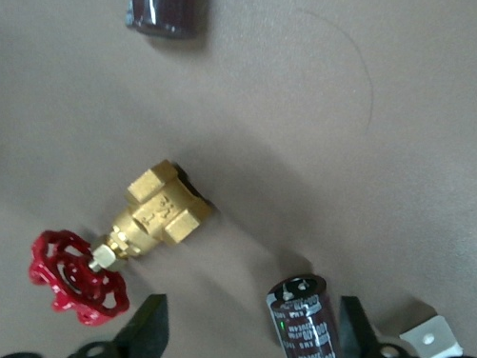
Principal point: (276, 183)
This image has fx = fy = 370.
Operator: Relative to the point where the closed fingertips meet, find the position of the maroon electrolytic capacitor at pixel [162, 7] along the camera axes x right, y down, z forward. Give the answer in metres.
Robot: [-0.035, -0.132, -0.018]
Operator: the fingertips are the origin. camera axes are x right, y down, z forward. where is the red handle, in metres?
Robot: [-0.074, -0.015, -0.003]
